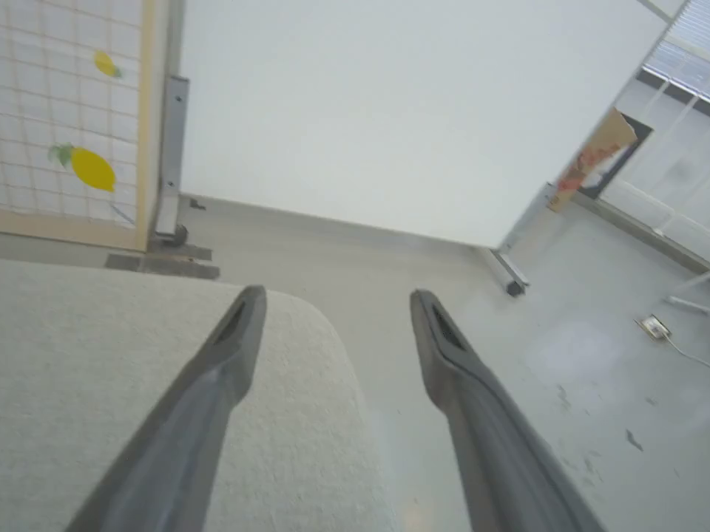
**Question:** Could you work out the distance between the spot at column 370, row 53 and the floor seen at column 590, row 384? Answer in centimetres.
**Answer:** About 96.6 cm

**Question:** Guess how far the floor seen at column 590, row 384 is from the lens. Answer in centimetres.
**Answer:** About 95.6 cm

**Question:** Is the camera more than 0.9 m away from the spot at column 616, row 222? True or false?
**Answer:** True

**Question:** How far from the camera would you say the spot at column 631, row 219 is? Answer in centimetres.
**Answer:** About 203.2 cm

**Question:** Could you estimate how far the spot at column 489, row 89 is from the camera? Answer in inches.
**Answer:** About 38.8 in

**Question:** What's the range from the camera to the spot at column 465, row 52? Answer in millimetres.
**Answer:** About 902 mm

